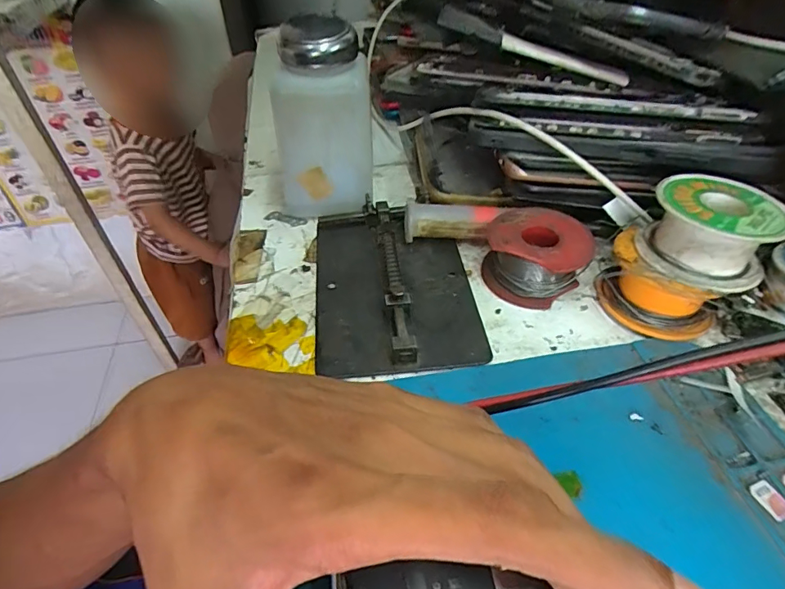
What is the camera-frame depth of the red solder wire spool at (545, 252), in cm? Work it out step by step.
Edges: (483, 258), (593, 258)
Actual size across the line of sight ≈ 5.7 cm
Apparent size = 593 − 483 = 110 px
Focal length ≈ 480 px
Distance = focal length × actual size / apparent size = 480 × 5.7 / 110 = 24.9 cm
